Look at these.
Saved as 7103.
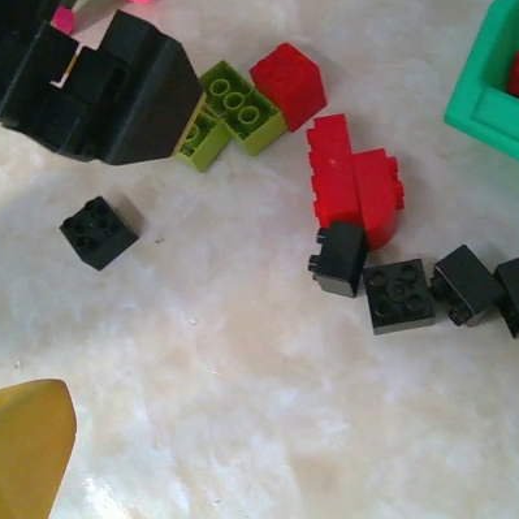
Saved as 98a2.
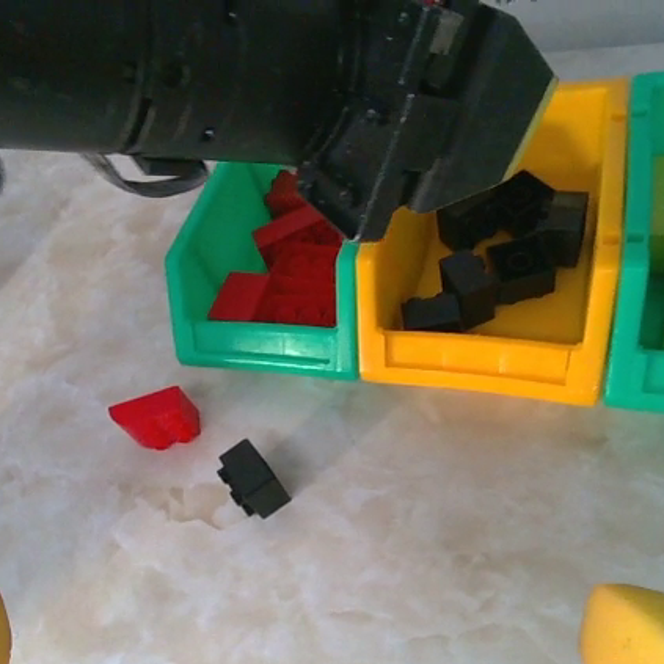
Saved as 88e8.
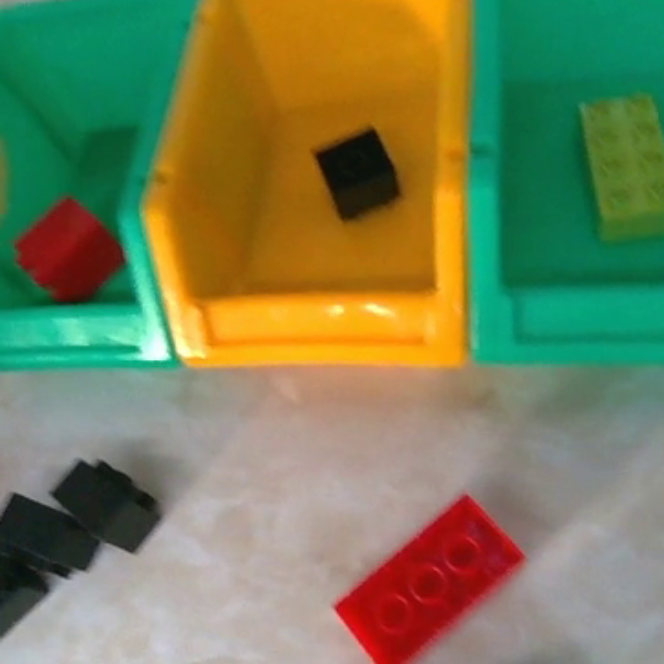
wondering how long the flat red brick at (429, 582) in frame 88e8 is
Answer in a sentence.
The overall length of the flat red brick at (429, 582) in frame 88e8 works out to 2.5 inches.
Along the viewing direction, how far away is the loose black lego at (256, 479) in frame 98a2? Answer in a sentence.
The depth of the loose black lego at (256, 479) in frame 98a2 is 12.8 inches.
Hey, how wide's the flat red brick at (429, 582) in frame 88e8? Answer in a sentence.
The width of the flat red brick at (429, 582) in frame 88e8 is 1.3 inches.
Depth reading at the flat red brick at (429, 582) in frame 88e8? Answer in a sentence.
The z-distance from the camera to the flat red brick at (429, 582) in frame 88e8 is 10.2 inches.
